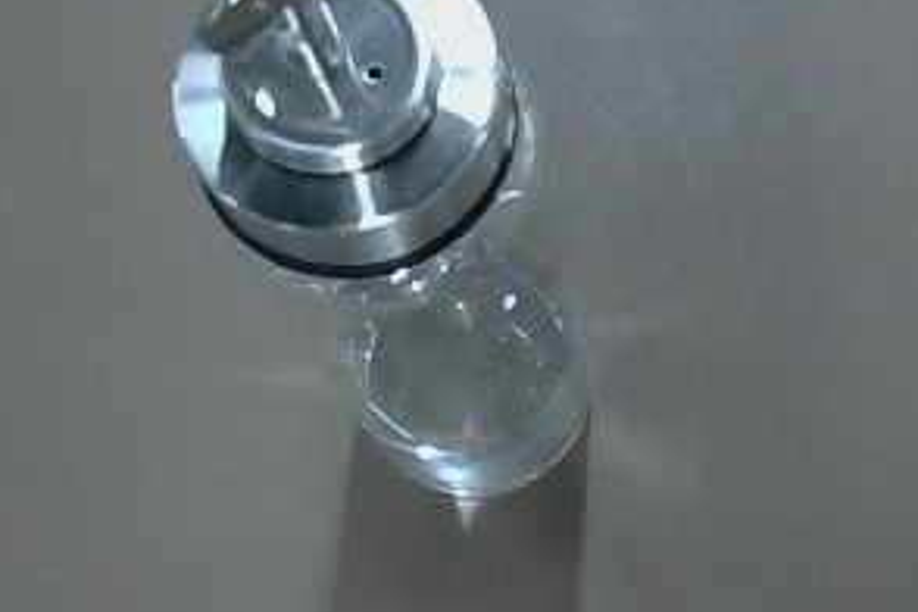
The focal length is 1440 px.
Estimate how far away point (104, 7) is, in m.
0.415
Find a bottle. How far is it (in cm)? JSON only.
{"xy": [348, 98], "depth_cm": 21.5}
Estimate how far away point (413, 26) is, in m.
0.219
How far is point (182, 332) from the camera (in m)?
0.387
